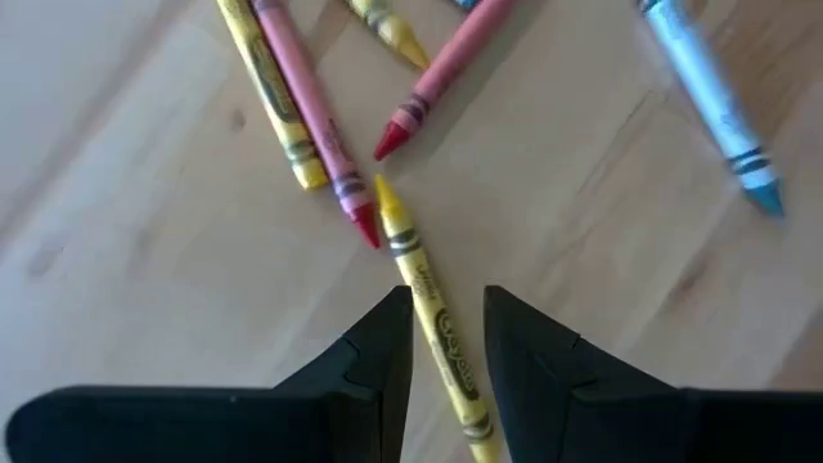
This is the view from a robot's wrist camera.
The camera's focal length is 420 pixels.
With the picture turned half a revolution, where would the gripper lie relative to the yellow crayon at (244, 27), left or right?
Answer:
left
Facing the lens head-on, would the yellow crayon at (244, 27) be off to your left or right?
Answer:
right
